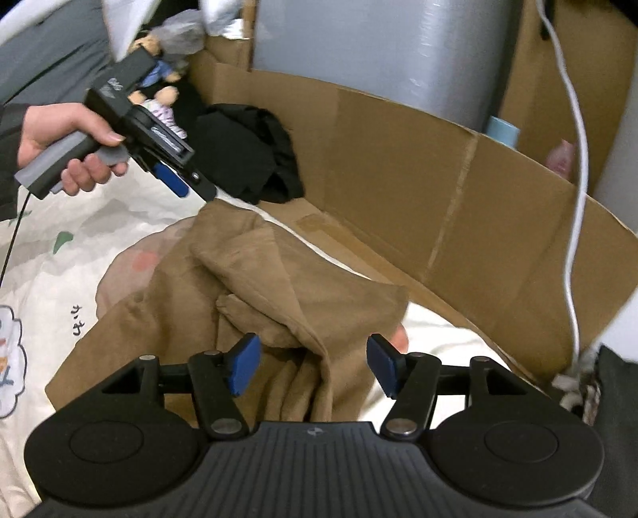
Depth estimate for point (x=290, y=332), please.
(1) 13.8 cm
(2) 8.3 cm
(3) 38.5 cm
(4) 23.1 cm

4

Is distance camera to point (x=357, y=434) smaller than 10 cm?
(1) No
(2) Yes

2

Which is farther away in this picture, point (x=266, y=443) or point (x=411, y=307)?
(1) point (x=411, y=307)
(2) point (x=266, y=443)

1

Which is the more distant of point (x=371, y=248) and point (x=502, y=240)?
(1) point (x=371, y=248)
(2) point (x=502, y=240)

1

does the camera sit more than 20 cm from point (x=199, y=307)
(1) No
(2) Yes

2

